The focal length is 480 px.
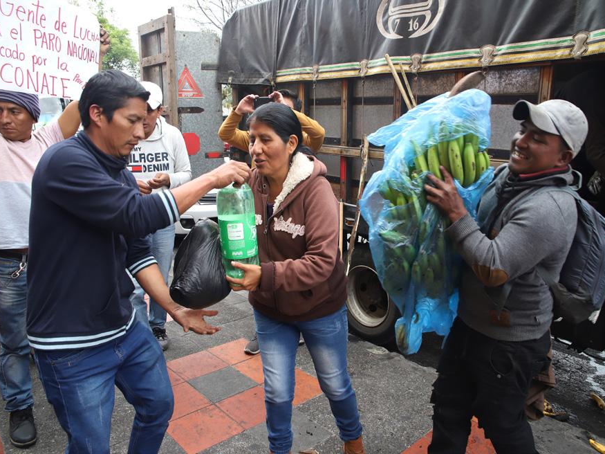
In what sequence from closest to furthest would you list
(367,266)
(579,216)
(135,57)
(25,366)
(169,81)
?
(579,216) → (25,366) → (367,266) → (169,81) → (135,57)

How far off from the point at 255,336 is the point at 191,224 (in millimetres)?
3555

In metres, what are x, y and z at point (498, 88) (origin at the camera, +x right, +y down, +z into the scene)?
(1.45, -1.02, 3.53)

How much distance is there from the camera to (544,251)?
1.86 meters

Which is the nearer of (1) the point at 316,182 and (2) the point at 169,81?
(1) the point at 316,182

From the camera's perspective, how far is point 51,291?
5.95 feet

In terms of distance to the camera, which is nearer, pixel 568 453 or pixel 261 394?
pixel 568 453

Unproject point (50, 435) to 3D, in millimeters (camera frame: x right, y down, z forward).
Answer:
(-1548, 1282, 2974)

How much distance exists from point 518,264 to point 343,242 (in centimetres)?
294

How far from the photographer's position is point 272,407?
2.40 meters

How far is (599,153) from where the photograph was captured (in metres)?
3.15

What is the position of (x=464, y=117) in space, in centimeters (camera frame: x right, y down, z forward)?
(69, -46, 203)

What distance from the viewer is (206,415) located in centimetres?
320

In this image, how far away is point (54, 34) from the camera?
2.95 m

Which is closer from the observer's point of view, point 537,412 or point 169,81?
point 537,412

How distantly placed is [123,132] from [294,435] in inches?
83.3

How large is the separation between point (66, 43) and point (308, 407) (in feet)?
9.28

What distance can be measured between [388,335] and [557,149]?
278cm

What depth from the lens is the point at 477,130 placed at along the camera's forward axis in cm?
204

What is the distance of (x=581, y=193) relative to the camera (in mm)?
3629

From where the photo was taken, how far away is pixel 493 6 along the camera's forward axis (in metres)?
3.26

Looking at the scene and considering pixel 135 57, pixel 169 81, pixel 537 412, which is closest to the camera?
pixel 537 412

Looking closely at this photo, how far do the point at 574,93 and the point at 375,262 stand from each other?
6.64 ft
